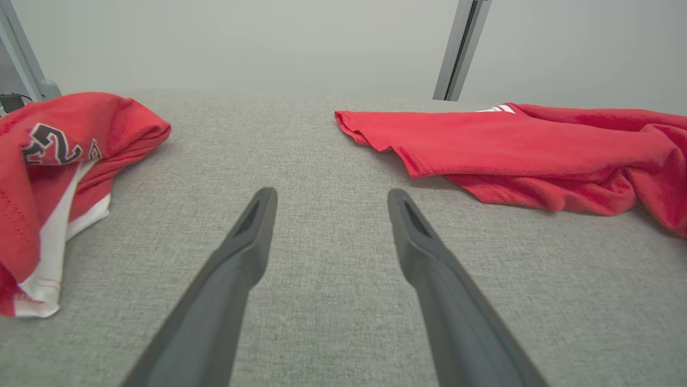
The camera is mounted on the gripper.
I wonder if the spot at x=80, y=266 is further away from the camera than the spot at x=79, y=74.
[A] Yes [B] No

B

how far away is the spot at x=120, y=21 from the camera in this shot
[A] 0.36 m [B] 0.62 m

B

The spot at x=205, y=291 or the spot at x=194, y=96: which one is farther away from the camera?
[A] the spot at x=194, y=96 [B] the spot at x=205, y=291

A

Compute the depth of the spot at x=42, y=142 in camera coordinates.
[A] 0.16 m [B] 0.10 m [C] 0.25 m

A

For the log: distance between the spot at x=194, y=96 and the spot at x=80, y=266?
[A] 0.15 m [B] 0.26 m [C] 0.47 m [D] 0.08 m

B

